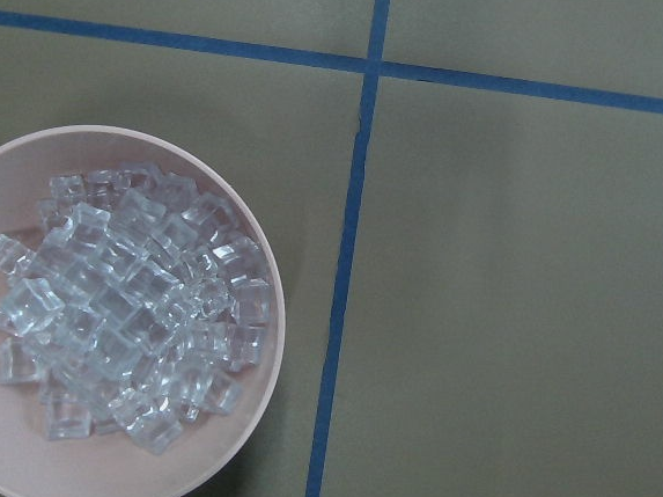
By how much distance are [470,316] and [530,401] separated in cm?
7.2

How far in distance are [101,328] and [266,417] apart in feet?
0.418

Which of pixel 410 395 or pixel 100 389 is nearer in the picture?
pixel 100 389

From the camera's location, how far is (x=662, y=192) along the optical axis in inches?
14.43

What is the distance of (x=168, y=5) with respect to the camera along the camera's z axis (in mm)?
366

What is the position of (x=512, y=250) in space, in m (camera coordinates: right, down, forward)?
(0.124, 0.002, 0.368)

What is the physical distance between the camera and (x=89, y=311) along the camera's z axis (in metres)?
0.315

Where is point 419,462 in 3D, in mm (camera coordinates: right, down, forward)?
(61, 148, 372)

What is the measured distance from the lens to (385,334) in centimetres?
37.0

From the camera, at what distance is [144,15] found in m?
0.366

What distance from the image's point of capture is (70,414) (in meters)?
0.327

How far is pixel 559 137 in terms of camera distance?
0.366m

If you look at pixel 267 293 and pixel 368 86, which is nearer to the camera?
pixel 267 293

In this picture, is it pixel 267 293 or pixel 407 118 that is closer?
pixel 267 293

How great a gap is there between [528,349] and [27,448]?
1.052 feet

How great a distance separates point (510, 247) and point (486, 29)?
0.150 meters

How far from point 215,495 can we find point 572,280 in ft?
0.942

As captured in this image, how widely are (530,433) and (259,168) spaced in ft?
0.858

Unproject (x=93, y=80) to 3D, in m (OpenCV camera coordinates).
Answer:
(-0.165, -0.116, 0.368)

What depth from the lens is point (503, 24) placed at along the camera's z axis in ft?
1.194

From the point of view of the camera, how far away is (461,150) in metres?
0.367
